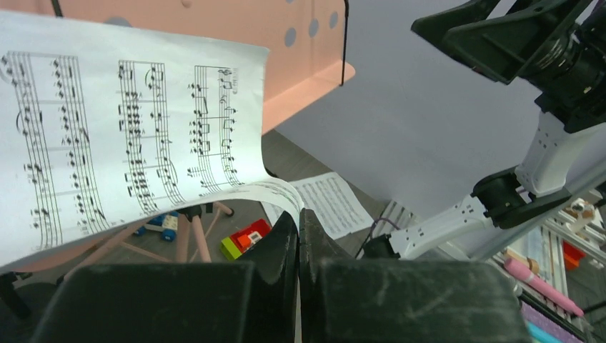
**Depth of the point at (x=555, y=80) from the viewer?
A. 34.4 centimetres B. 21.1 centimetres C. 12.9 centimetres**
A.

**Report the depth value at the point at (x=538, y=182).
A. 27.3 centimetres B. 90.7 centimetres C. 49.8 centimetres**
C.

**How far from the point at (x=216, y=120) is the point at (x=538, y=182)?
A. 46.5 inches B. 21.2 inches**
B.

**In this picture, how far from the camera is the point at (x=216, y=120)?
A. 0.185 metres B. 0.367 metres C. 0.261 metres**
A.

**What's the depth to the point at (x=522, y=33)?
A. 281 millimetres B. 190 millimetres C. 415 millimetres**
A.

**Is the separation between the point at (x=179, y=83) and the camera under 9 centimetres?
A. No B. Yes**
A.

